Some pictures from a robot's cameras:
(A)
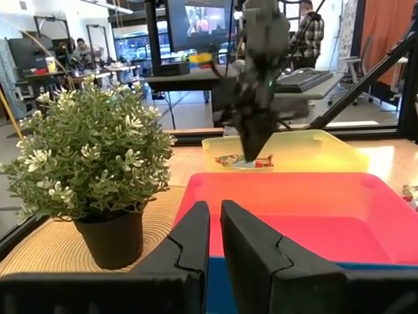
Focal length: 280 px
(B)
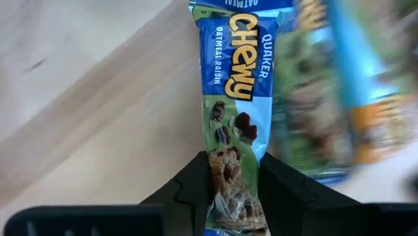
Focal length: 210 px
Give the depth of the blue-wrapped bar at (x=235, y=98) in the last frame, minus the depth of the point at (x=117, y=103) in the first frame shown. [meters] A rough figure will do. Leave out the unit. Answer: -0.21
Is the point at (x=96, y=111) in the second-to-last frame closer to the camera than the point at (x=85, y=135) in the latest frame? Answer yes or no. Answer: no
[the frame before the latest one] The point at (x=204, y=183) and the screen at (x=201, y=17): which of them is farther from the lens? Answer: screen at (x=201, y=17)
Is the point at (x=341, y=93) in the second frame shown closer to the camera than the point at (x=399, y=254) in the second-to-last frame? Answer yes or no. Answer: yes
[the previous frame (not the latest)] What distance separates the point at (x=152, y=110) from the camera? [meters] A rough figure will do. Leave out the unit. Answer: 0.32
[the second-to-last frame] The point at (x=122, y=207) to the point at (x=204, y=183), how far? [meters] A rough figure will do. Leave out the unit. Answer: 0.13
